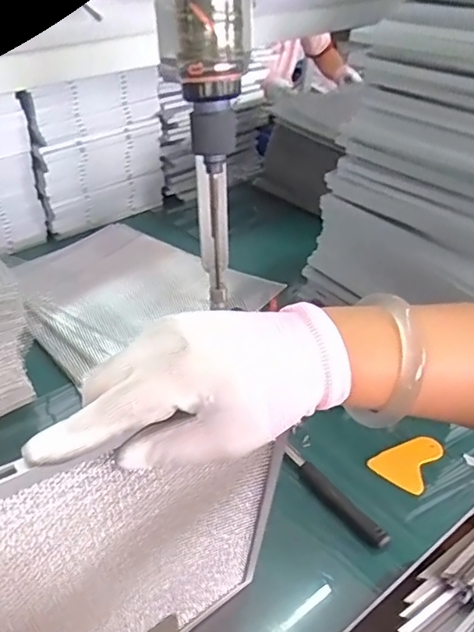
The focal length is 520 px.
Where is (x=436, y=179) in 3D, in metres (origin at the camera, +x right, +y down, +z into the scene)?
(0.221, -0.148, 0.645)

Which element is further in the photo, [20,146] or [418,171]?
[20,146]

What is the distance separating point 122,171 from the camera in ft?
3.675

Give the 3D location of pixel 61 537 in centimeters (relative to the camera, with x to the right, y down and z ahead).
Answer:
(-10.1, 12.8, 28.0)

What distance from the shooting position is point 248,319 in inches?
11.29

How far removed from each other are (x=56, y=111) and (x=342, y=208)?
0.561 m

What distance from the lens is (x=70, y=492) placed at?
268mm

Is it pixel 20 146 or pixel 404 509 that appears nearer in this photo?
pixel 404 509

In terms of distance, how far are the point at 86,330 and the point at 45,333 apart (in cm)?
7.0

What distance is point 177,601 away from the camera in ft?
1.533

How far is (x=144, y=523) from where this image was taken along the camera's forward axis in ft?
1.083

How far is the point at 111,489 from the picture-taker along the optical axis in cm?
28.7

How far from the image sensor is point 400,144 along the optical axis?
660 mm

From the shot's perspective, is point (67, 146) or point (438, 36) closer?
point (438, 36)

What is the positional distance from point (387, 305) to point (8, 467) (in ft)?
0.714

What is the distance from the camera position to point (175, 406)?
9.59 inches

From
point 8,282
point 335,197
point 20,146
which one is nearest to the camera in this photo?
point 8,282

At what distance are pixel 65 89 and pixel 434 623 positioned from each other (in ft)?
3.428

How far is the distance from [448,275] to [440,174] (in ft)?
0.389

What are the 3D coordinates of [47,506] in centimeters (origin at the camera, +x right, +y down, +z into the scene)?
(-10.2, 10.3, 26.3)

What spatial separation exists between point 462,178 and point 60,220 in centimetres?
76.6

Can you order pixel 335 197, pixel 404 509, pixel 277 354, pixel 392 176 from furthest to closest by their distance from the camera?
pixel 404 509, pixel 335 197, pixel 392 176, pixel 277 354

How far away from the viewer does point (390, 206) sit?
709mm
